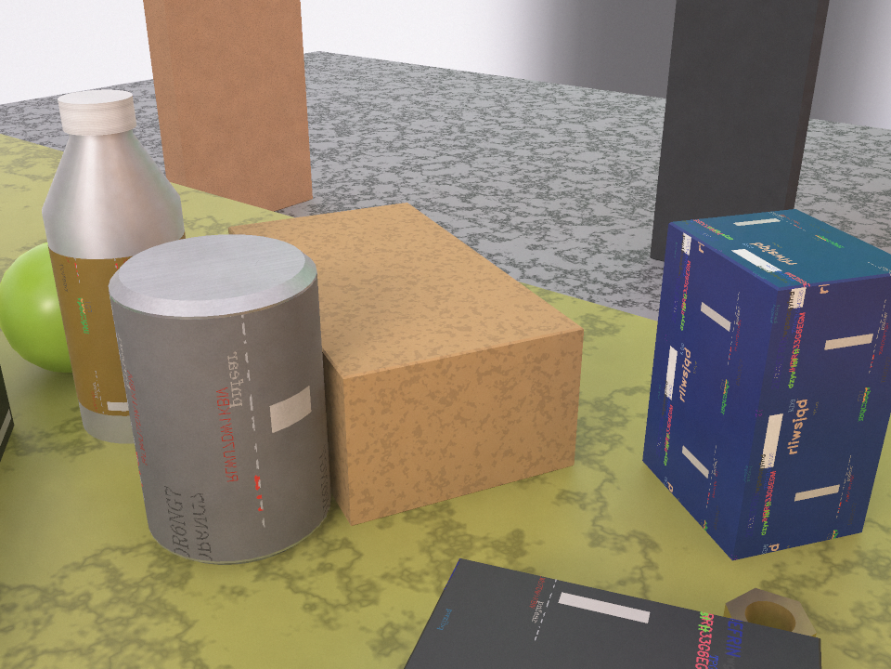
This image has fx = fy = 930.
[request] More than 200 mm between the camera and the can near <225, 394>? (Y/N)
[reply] Y
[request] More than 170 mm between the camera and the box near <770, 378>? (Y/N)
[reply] Y
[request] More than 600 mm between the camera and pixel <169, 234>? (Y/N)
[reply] N
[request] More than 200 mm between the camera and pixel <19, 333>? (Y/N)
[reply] Y
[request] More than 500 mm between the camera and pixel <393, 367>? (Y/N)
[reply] N
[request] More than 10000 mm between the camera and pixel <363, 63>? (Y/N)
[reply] N
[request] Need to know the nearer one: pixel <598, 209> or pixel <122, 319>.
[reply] pixel <122, 319>
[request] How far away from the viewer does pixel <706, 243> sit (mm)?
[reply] 346 mm
